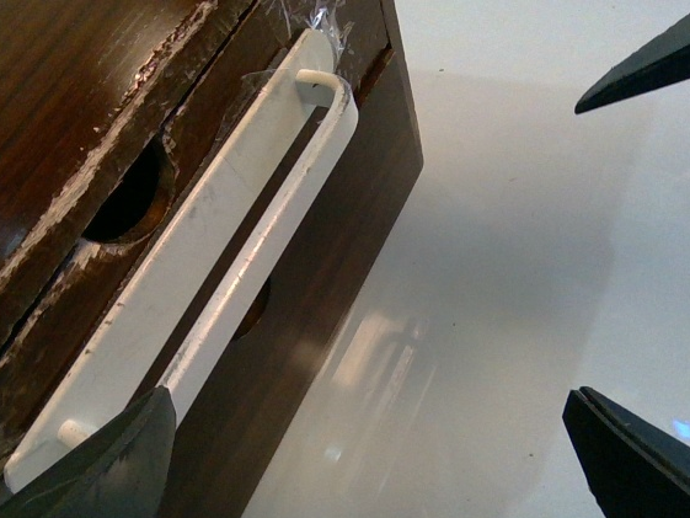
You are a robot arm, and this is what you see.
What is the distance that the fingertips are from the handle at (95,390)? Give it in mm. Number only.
99
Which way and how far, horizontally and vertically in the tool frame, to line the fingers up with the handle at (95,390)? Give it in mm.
left by 81, then down by 34
